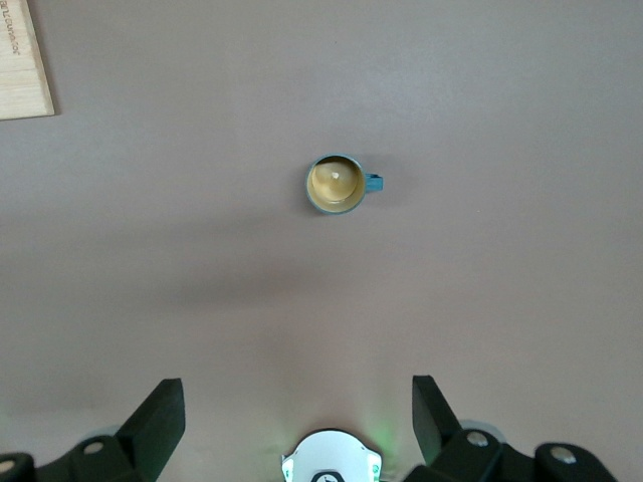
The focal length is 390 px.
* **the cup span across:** 0.09 m
